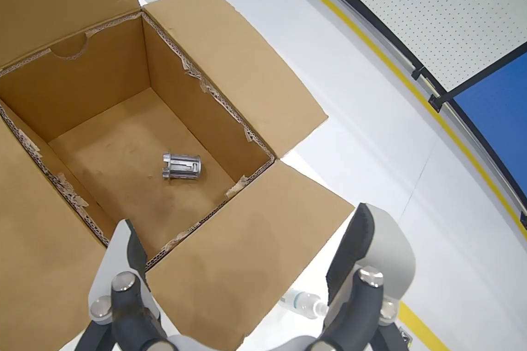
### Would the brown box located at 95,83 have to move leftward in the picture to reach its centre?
no

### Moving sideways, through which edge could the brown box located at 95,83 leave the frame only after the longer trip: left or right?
right

